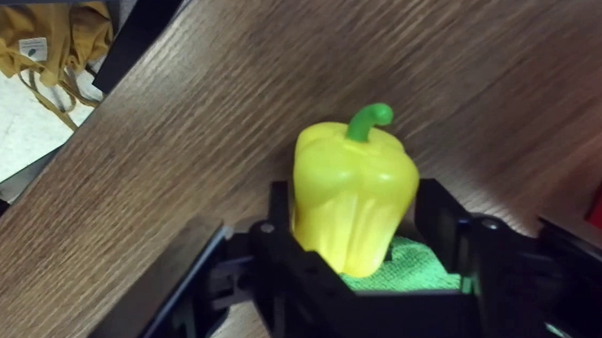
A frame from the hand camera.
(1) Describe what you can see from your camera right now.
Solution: A shiny yellow toy-like pepper with a green stem is between the dark fingers of my gripper, above a brown wood-grain surface. A piece of textured green material is partly visible beneath it. In the top left corner there is a mustard-coloured fabric item with cords and a white label, and a bit of something red shows at the right edge.
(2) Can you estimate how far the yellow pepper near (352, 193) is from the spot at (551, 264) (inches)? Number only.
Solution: 2.5
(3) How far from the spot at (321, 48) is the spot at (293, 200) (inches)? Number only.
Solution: 2.6
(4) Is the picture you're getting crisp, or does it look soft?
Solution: It looks rather soft, with the gripper fingers noticeably blurred.
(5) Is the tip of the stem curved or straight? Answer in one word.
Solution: Curved
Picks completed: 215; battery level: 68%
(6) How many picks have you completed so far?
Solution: I have completed 215 picks.
